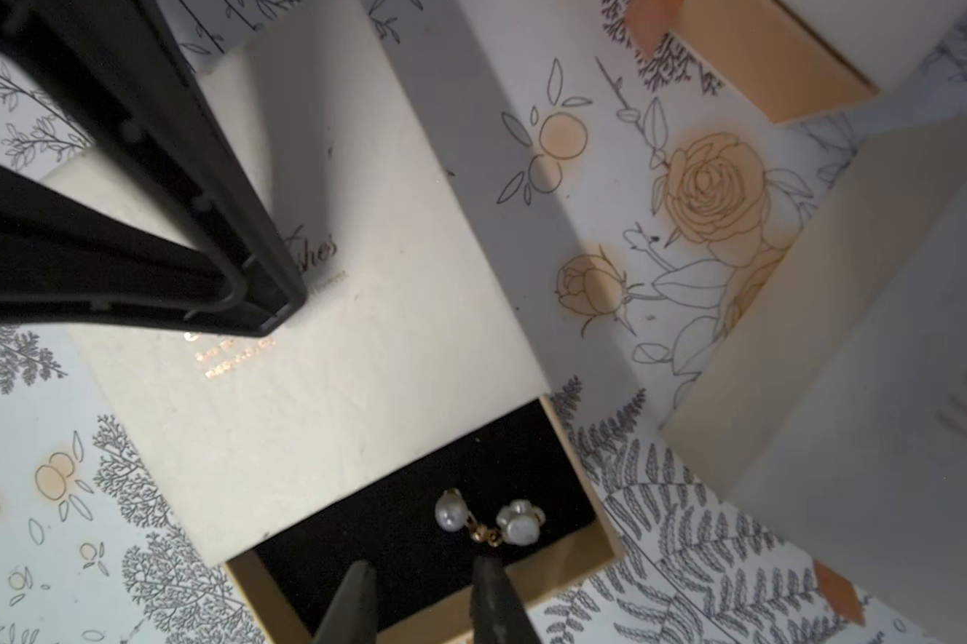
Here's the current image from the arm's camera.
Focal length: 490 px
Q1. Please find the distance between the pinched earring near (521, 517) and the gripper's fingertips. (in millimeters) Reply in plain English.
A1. Estimated at 38 mm.

